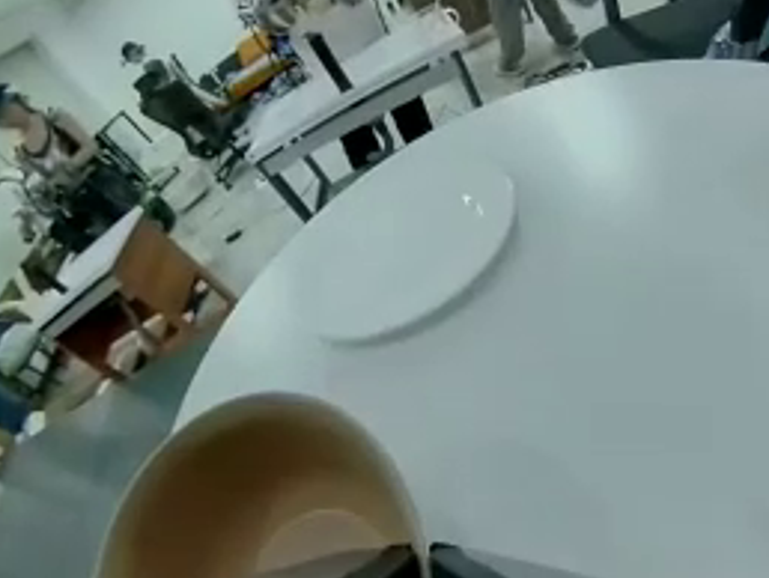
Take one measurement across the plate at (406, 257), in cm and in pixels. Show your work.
True span ≈ 14.4 cm
Edge pixels: (310, 305), (514, 195)
Span in the image = √((514 - 310)² + (305 - 195)²) = 232 px
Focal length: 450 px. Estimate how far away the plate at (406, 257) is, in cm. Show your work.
Depth = focal length × true span / span in the image = 450 × 14.4 / 232 = 27.9 cm
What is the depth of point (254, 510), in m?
0.14
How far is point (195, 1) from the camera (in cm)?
429.4
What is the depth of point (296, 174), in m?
3.05
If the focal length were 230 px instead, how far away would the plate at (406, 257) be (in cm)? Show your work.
Depth = focal length × true span / span in the image = 230 × 14.4 / 232 = 14.3 cm
